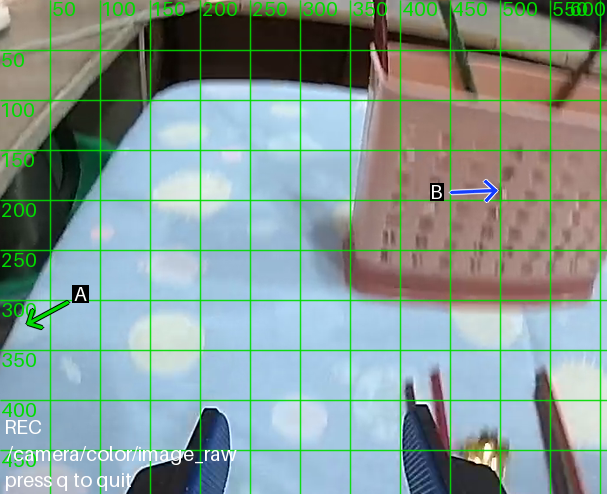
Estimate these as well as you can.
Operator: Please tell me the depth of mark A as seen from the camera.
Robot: 30.1 cm
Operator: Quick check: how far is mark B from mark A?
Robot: 29.1 cm
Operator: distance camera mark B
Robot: 28.4 cm
